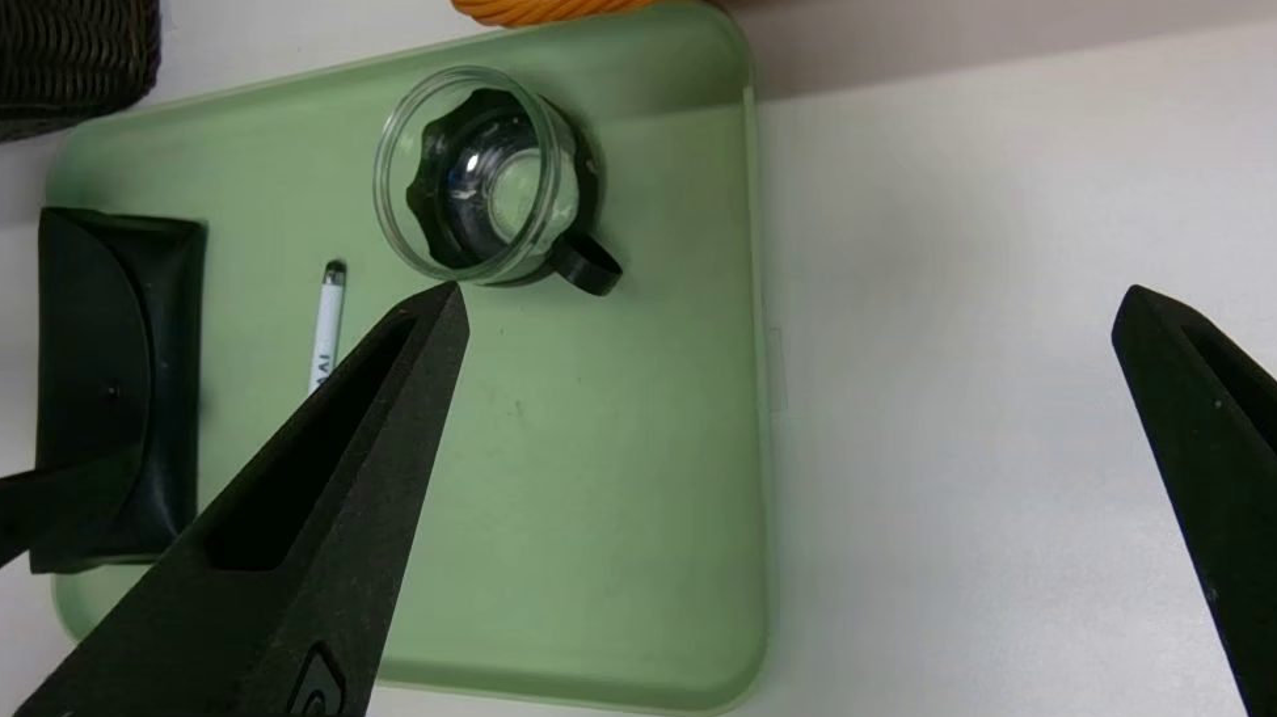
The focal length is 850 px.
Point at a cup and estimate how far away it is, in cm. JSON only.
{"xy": [488, 180], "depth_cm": 35.0}
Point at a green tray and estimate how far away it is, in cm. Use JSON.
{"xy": [581, 599], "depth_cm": 33.7}
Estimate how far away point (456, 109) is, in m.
0.326
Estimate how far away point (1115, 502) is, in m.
0.276
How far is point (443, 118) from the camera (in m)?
0.327
